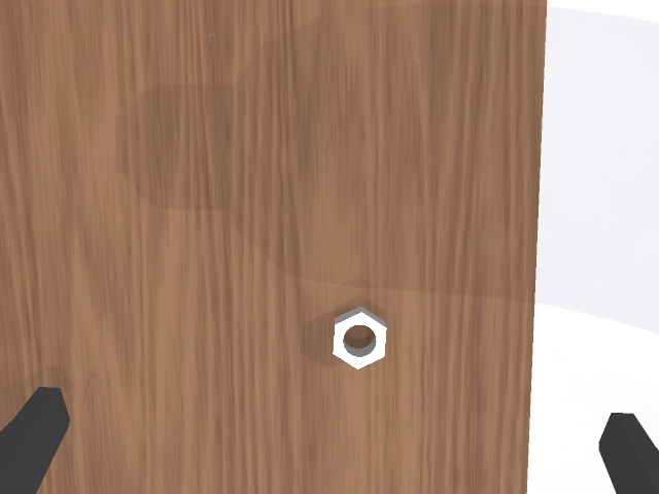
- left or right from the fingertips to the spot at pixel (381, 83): right
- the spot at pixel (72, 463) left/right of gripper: left
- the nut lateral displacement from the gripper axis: 1.0 centimetres to the right
